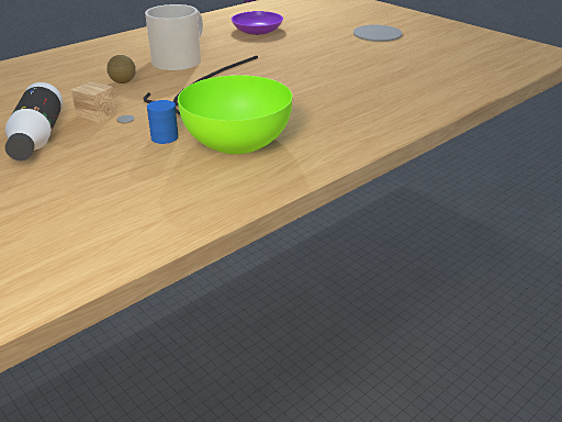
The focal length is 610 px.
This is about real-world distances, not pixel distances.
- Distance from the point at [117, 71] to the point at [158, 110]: 205 millimeters
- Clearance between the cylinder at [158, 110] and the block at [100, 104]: 87 millimeters
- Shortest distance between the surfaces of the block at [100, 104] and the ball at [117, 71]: 74 millimeters
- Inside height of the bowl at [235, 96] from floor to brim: 56 millimeters
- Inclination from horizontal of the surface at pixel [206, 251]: 89 deg
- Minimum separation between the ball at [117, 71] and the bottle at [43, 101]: 111 millimeters
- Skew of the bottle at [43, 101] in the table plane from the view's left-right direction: 83 deg
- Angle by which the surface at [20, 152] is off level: 90 deg
